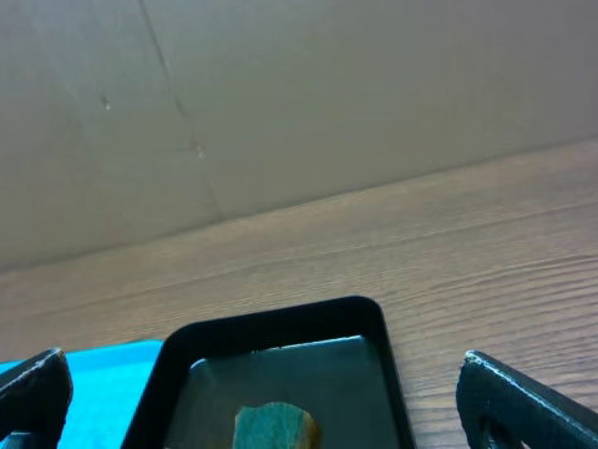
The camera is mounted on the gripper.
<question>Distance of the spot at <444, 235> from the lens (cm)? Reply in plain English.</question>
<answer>46.6 centimetres or so.</answer>
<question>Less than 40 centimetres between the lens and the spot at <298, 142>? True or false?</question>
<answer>False.</answer>
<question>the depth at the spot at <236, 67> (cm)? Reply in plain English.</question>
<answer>Maybe 54.0 centimetres.</answer>
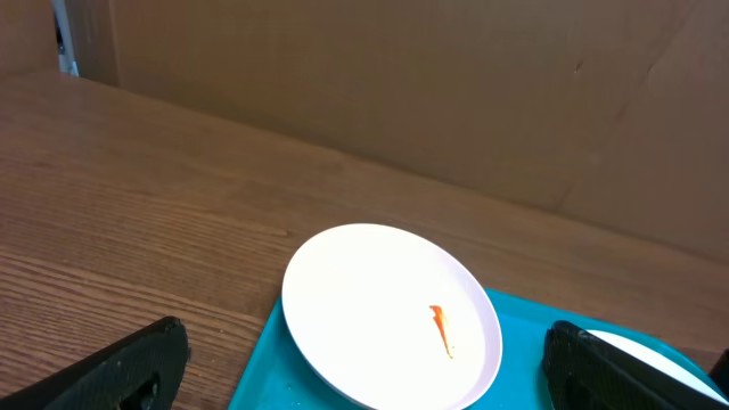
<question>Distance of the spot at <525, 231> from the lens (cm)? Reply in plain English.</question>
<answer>53.8 centimetres or so.</answer>
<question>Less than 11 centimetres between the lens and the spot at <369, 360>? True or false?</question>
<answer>False.</answer>
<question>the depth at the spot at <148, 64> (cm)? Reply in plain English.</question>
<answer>Maybe 59.6 centimetres.</answer>
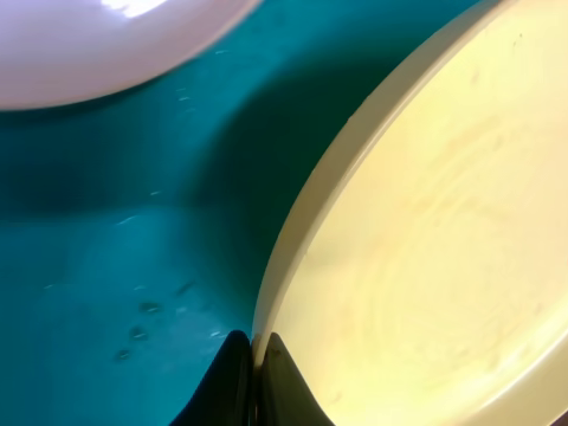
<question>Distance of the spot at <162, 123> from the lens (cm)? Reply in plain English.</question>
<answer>12.2 centimetres or so.</answer>
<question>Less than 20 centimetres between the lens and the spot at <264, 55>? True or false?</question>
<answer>True.</answer>
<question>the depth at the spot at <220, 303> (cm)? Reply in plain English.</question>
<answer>Maybe 14.4 centimetres.</answer>
